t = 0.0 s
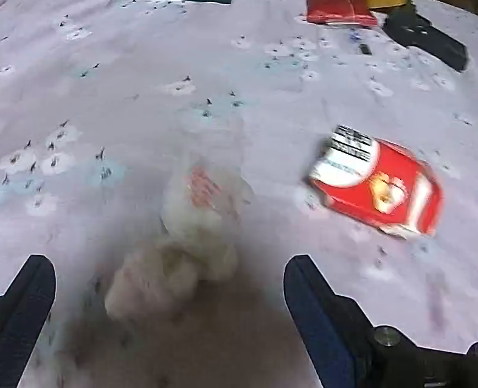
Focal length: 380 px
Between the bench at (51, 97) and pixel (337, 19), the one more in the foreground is the bench at (51, 97).
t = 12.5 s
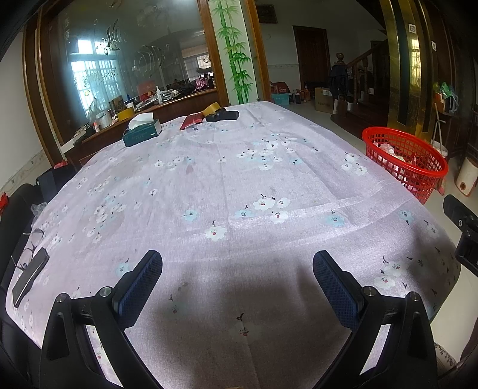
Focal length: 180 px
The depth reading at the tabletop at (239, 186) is 26.7 cm.
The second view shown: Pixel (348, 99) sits 242.4 cm from the camera.
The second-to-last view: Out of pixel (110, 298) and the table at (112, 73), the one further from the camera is the table at (112, 73).
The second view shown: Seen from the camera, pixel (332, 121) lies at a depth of 261.7 cm.
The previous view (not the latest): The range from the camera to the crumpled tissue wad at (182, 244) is 17.4 cm.
